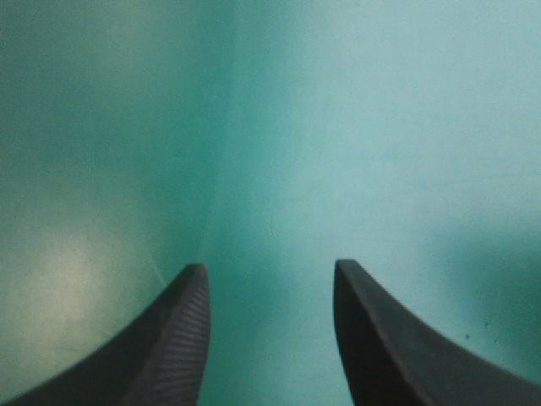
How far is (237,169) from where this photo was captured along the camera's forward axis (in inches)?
10.22

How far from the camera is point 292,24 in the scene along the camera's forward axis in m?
0.28

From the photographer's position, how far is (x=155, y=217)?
25.2cm

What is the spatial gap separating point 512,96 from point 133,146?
24.6 cm

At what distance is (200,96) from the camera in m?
0.27

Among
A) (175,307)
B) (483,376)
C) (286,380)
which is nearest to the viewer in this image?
(483,376)

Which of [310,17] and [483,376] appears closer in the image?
[483,376]

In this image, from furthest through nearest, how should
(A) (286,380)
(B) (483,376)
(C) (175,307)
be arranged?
(A) (286,380)
(C) (175,307)
(B) (483,376)

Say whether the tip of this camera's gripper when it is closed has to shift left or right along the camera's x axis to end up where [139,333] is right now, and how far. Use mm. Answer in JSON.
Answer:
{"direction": "left", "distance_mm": 26}

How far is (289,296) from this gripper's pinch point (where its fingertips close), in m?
0.13

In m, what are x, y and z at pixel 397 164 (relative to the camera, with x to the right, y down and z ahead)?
(0.082, -0.011, 0.265)

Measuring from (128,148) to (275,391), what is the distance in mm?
167

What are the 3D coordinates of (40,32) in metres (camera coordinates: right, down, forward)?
(-0.144, -0.095, 0.269)

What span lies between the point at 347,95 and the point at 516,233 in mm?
135

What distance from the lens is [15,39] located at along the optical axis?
0.27 meters

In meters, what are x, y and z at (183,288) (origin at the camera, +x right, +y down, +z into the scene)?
(-0.020, 0.025, 0.099)

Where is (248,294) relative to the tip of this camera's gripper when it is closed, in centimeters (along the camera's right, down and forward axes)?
(-1.3, 3.5, 12.7)

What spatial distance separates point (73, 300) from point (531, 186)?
286 mm

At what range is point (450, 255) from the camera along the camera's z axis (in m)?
0.26

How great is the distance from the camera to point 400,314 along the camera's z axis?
8.6 centimetres

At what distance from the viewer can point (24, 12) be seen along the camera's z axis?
0.27 metres

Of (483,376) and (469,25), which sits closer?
(483,376)

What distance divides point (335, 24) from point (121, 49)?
0.14m

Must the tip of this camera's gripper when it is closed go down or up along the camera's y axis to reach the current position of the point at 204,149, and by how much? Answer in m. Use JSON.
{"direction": "up", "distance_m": 0.052}

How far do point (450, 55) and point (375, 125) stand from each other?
71 millimetres

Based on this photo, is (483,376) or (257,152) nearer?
(483,376)

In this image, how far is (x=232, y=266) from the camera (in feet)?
0.82
